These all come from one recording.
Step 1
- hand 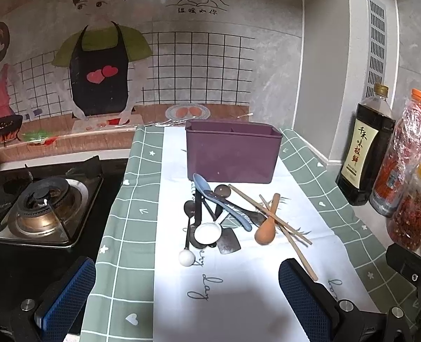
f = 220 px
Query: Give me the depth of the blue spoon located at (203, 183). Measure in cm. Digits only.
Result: 41.3
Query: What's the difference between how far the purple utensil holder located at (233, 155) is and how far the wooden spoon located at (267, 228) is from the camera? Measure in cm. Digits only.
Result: 9.7
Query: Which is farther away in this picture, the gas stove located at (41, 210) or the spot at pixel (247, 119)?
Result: spot at pixel (247, 119)
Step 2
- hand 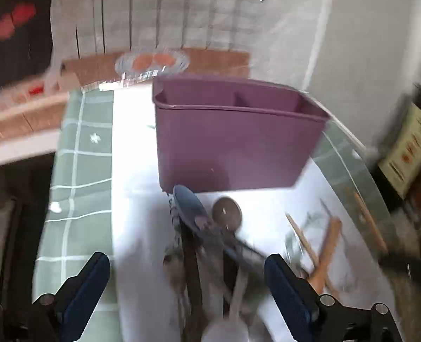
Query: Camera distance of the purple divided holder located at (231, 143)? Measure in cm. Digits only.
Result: 20.4
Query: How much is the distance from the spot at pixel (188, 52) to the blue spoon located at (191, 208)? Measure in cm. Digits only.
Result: 25.1
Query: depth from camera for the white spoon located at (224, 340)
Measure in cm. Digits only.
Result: 12.3
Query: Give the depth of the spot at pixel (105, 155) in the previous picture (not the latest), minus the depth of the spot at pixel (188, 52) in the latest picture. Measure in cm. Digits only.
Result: 21.3
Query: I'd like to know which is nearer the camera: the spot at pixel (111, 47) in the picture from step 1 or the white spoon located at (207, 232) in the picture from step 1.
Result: white spoon located at (207, 232) in the picture from step 1
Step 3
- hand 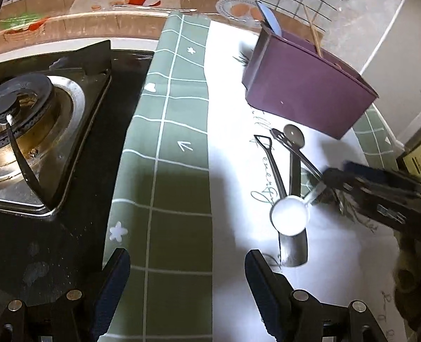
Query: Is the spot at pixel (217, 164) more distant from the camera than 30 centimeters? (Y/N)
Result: N.
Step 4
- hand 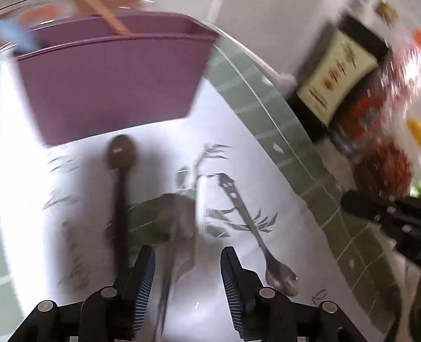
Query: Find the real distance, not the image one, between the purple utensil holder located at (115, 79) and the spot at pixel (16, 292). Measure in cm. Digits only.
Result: 19.6
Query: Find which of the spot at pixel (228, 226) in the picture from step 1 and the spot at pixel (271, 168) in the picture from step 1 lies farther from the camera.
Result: spot at pixel (271, 168) in the picture from step 1
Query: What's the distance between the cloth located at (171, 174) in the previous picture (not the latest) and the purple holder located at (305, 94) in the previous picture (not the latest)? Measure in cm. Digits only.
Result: 20.4
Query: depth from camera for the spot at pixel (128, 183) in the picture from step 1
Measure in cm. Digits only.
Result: 41.7
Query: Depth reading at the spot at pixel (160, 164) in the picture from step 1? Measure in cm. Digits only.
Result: 48.2
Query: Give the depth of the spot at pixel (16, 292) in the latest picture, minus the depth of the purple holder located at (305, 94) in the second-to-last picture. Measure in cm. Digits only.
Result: -15.9
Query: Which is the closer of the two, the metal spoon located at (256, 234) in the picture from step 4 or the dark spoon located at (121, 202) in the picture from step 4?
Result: dark spoon
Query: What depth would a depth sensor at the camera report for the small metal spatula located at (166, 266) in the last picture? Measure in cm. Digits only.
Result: 15.4
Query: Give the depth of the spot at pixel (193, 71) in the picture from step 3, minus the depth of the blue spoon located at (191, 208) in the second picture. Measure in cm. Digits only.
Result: 7.9
